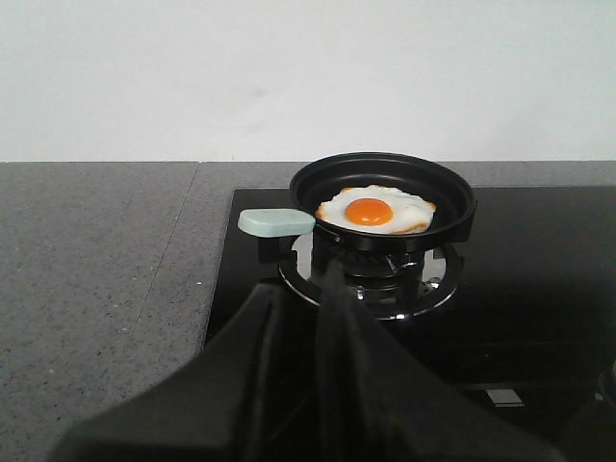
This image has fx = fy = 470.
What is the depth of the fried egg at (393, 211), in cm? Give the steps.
True size ≈ 9.7 cm
Endpoints: (327, 201), (432, 218)
Size in pixels = √((432 - 327)² + (218 - 201)²) = 106 px
Distance = focal length × true size / size in pixels = 470 × 9.7 / 106 = 43.0 cm
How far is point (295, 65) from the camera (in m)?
0.635
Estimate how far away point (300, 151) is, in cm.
70.3
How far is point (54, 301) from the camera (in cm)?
41.9
